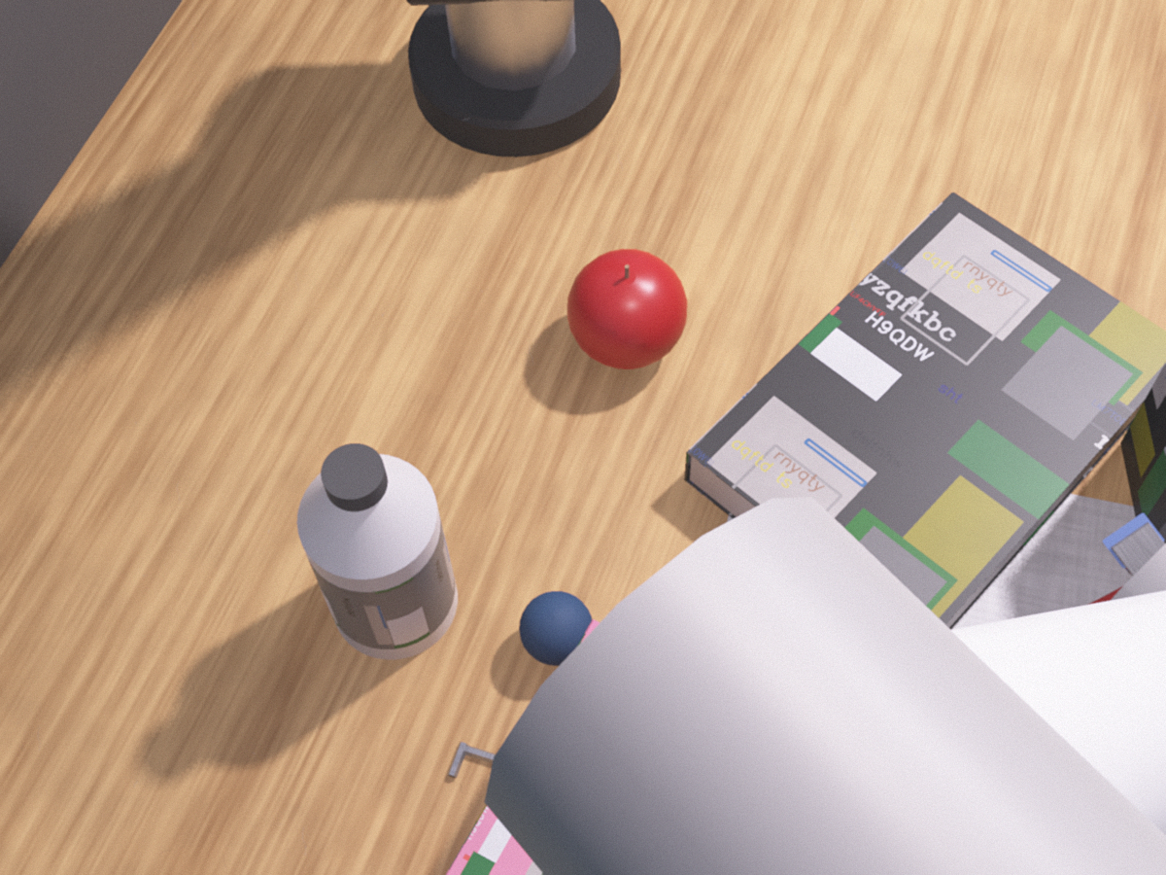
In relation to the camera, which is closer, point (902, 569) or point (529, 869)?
point (529, 869)

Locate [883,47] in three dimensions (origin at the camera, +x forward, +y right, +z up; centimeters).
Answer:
(105.4, 20.4, 26.5)

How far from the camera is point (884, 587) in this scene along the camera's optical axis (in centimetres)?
34.2

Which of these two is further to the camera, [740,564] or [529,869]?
[529,869]

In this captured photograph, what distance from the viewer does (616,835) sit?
1.042ft

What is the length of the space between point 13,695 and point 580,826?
606mm

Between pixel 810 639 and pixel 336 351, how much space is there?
665mm

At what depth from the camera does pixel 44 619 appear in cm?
86.4

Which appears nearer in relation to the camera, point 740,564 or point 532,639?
point 740,564

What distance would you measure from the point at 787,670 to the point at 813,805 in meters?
0.03

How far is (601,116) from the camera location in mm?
1020

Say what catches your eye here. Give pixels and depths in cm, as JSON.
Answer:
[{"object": "ball", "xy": [553, 626], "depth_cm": 81.2}]

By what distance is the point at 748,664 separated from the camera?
1.031 feet

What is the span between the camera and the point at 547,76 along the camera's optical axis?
1.00 metres

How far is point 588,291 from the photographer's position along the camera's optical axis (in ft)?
2.92

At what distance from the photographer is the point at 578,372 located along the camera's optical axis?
0.93 metres

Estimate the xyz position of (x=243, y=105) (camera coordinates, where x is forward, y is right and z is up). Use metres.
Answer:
(1.044, -0.228, 0.223)

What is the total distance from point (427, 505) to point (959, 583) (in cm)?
28.5
